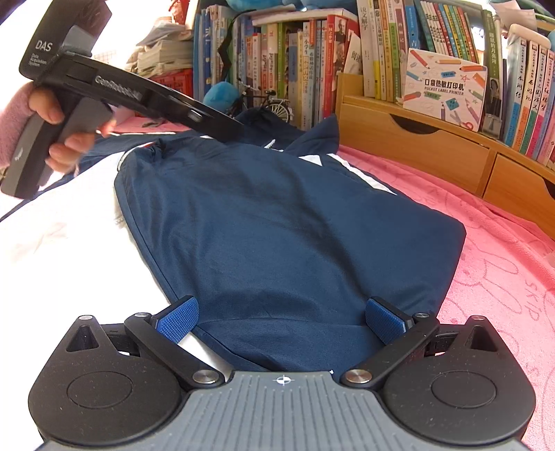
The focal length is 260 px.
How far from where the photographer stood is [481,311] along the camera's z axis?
14.7 cm

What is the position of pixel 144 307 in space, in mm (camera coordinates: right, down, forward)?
(-84, 41, 137)

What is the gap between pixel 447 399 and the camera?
0.041 m

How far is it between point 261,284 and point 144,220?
0.404 feet

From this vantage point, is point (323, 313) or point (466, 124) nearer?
point (323, 313)

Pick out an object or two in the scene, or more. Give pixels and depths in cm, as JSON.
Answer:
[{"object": "jacket", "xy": [278, 226], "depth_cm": 20.4}, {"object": "pink blanket", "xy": [486, 260], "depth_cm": 19.0}, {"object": "collar", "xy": [271, 128], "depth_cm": 39.4}, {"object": "bookshelf", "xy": [312, 62], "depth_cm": 38.0}]

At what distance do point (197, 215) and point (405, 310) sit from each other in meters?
0.172

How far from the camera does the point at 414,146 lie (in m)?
0.314

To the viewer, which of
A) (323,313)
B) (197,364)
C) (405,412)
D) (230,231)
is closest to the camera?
(405,412)

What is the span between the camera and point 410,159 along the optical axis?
1.065 ft

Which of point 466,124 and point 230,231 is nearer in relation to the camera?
point 230,231

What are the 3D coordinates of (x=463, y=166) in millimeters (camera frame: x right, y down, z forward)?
(240, -97, 277)

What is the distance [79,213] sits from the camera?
0.217 meters

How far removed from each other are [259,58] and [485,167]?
0.448m

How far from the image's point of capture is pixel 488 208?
0.264 metres

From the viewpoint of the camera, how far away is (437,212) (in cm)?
20.9

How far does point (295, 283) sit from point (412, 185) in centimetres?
23.2

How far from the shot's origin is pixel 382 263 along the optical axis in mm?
171
